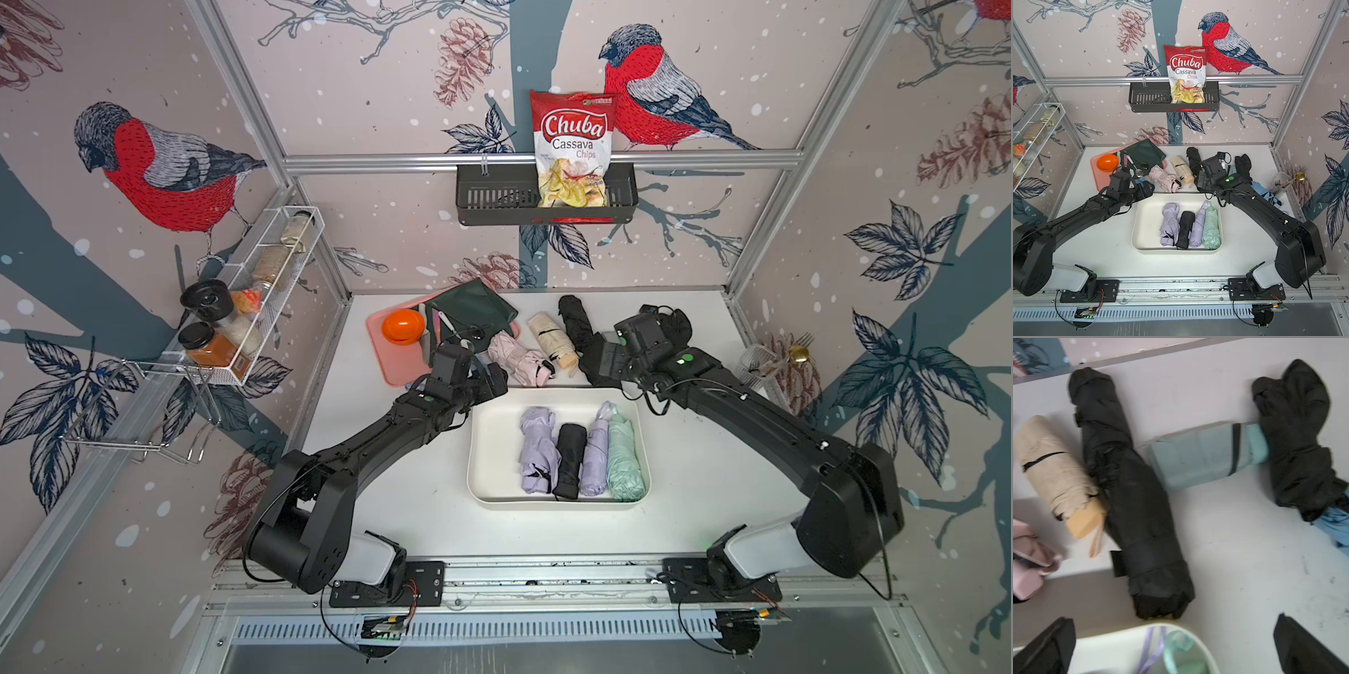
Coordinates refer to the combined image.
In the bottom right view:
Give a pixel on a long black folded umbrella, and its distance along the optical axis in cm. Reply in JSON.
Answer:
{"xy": [1132, 504], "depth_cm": 23.2}

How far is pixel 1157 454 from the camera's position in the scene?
0.272 m

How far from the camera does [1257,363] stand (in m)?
0.362

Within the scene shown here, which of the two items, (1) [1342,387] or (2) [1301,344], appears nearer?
(1) [1342,387]

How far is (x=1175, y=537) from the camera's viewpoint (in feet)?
0.783

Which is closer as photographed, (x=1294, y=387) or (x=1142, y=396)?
(x=1294, y=387)

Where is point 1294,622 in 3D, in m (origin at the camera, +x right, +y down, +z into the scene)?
(0.045, 0.043, 0.084)

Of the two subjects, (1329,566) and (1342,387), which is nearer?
(1329,566)

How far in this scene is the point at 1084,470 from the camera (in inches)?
10.72

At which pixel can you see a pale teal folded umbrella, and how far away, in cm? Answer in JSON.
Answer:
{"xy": [1196, 461], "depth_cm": 27.3}

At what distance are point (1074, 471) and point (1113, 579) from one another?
0.137 meters

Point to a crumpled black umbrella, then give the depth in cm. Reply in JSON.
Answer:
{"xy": [1297, 444], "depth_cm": 25.0}

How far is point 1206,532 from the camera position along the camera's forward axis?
281mm

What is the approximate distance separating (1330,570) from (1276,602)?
77 millimetres

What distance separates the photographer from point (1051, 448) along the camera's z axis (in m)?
0.268

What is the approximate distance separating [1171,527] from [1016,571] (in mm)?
172

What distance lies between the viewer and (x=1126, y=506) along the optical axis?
0.764 ft

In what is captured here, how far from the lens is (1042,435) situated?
0.275 metres

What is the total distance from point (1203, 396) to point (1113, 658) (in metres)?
0.364

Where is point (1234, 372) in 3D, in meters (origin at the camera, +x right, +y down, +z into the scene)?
(0.089, -0.208, 0.357)
